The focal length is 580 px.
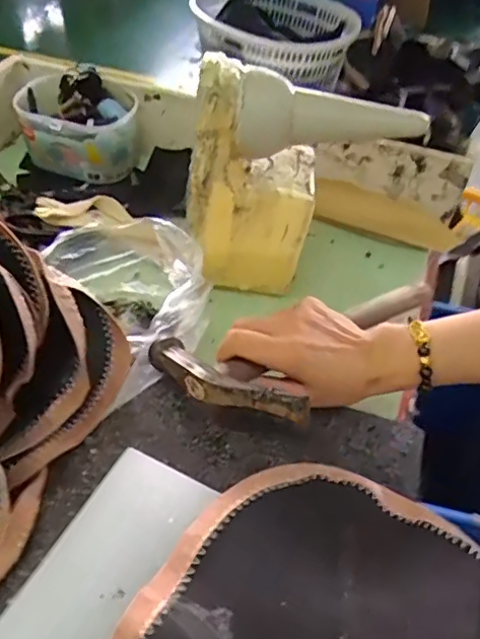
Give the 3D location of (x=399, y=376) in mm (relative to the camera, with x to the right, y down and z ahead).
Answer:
(115, 42, 423)

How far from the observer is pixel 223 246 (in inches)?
20.83

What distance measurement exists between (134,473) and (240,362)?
0.108 metres

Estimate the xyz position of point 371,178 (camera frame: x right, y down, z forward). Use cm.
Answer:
(14.4, -15.5, 64.9)

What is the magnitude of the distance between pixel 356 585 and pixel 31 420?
235 mm

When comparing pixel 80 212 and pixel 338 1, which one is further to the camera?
pixel 338 1

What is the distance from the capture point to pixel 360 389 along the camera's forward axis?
1.401 feet

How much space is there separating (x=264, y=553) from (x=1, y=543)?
0.529ft

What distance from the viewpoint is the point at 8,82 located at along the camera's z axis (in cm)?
66.9

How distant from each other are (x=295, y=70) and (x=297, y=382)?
1.617 m

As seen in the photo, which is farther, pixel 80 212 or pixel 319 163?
pixel 319 163

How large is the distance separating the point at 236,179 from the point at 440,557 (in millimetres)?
322

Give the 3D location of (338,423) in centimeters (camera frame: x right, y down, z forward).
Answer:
(7.6, 8.0, 44.9)

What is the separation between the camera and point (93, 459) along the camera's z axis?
41.1cm

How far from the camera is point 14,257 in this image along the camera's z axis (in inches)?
15.02

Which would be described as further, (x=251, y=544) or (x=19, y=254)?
(x=19, y=254)

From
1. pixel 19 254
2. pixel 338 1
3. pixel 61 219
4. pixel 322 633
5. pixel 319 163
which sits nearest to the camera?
pixel 322 633

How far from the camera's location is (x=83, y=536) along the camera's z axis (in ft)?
1.148

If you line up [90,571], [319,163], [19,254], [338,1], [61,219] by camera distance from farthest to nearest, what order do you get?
[338,1] > [319,163] > [61,219] > [19,254] > [90,571]

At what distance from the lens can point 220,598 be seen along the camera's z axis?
0.320 metres

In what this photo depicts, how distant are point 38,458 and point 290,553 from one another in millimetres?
180

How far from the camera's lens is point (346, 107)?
478 millimetres

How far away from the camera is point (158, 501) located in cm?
37.0
